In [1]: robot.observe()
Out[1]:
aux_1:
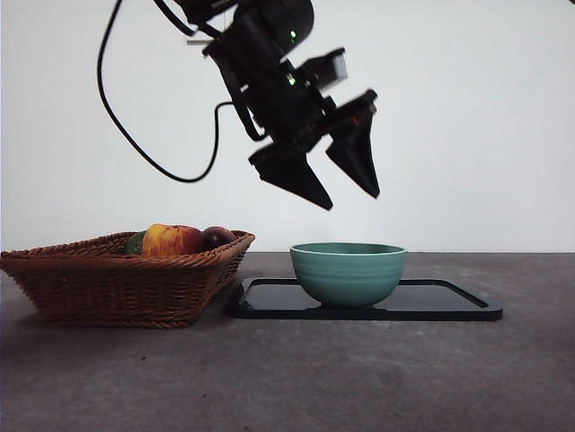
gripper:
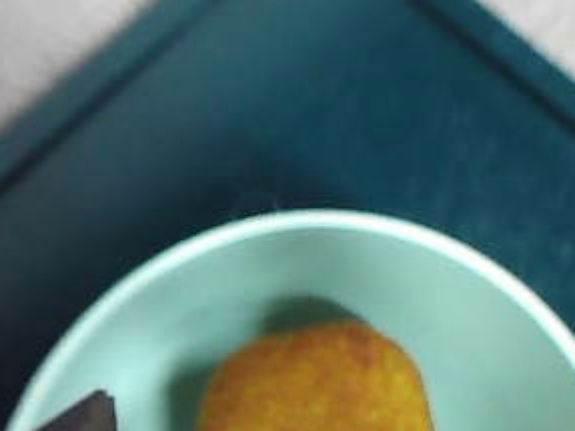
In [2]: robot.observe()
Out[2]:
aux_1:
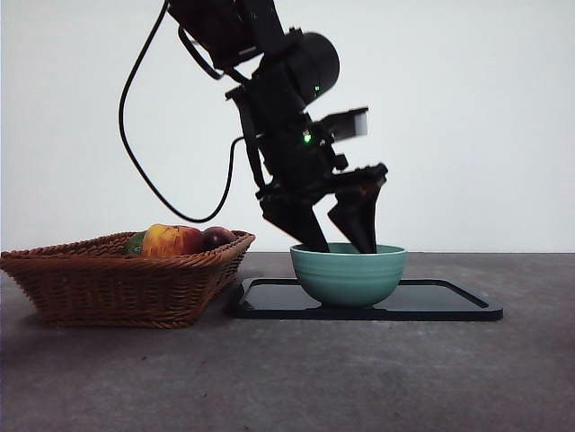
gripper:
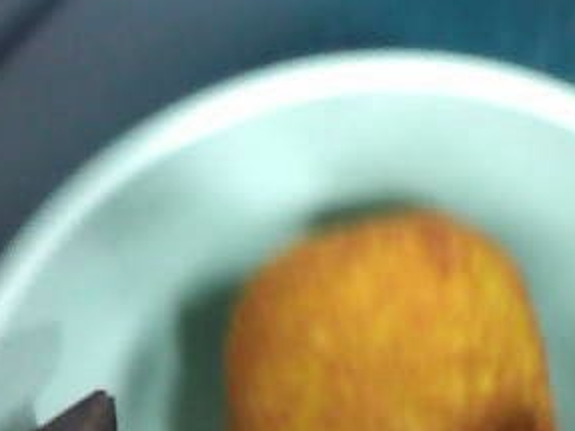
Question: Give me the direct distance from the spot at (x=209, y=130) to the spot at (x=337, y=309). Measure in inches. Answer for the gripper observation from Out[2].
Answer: Around 1.3in

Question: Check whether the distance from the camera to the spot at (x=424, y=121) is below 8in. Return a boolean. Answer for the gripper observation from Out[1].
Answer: False

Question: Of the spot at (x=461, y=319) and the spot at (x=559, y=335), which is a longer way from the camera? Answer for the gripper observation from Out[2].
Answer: The spot at (x=559, y=335)

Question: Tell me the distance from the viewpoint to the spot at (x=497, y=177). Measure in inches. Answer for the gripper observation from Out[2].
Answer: Around 5.7in

